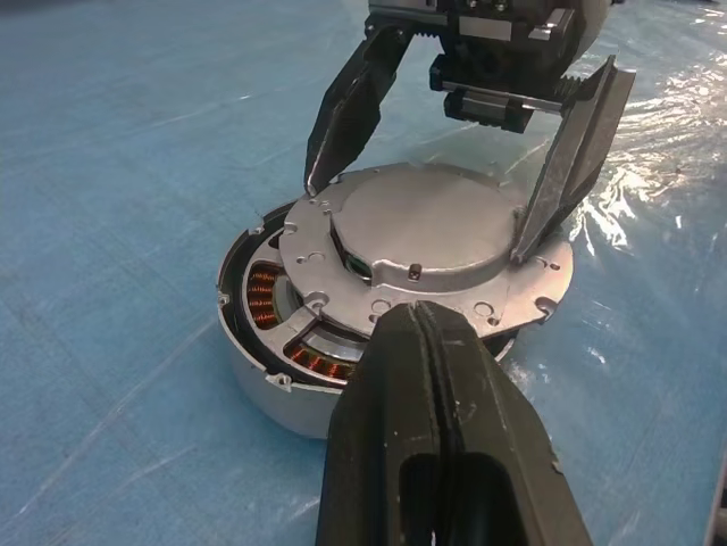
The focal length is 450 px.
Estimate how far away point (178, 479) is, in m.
0.139
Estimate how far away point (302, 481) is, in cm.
13.9
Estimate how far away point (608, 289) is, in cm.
21.1
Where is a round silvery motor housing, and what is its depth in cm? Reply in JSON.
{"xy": [392, 236], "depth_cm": 12.9}
